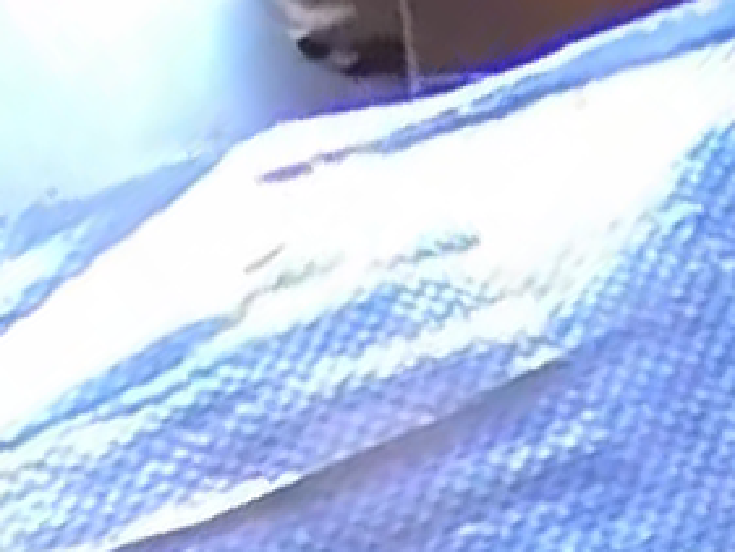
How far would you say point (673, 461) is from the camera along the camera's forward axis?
37.7cm

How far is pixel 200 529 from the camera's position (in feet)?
1.23

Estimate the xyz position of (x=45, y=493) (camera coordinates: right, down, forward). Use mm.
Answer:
(-66, 45, 388)

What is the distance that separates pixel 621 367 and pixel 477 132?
88 millimetres

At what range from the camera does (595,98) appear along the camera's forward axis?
0.46 meters

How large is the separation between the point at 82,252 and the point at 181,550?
0.11 meters

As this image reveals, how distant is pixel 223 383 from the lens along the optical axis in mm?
396

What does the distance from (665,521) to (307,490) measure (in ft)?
0.24

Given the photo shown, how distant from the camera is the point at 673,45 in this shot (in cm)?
46.2

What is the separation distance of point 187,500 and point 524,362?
0.08 metres

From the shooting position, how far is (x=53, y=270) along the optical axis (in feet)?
1.48

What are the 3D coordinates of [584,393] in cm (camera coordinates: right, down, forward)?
(4.5, 2.4, 38.9)

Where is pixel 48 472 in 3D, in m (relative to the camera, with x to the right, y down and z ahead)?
(-0.066, 0.041, 0.393)

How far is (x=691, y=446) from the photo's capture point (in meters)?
0.38

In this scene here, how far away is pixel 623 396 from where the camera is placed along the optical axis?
0.39 m

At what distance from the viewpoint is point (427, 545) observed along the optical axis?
0.37 metres
